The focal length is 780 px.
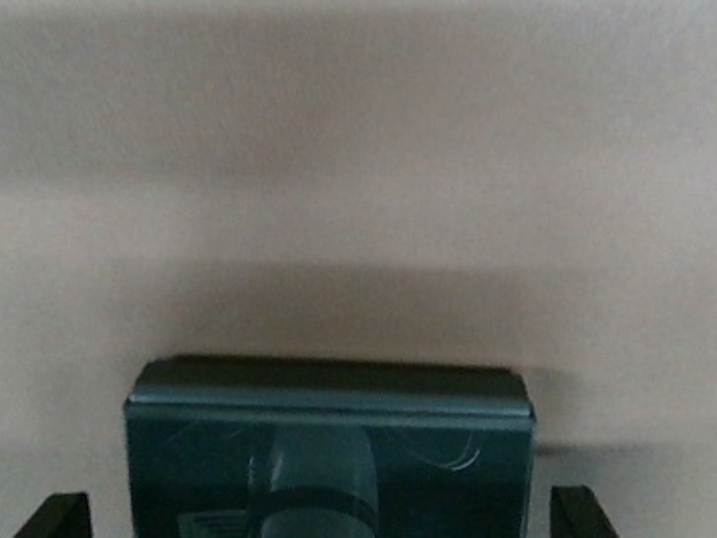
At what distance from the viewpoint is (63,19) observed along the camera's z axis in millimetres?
127

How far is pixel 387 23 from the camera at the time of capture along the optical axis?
0.124m

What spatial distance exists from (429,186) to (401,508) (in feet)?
0.182

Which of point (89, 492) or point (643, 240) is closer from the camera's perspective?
point (643, 240)

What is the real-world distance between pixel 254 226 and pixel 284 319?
0.061 ft

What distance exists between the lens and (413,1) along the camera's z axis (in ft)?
0.404

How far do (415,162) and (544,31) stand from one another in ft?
0.099

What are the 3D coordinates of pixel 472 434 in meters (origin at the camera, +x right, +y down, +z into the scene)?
(0.019, 0.027, 0.131)

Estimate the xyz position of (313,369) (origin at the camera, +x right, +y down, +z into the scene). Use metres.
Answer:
(-0.008, 0.018, 0.144)

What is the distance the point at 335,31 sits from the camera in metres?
0.125

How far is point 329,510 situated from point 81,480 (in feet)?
0.179

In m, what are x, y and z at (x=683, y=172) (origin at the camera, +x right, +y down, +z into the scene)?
(0.056, -0.017, 0.131)

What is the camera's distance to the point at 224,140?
0.435 ft

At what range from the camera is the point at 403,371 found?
0.143 metres

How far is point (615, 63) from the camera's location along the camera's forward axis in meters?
0.125

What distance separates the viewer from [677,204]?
0.133 m

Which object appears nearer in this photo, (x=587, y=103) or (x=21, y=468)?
(x=587, y=103)

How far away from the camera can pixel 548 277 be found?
0.139 meters

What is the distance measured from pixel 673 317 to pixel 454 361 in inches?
1.59

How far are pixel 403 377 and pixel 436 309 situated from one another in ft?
0.044
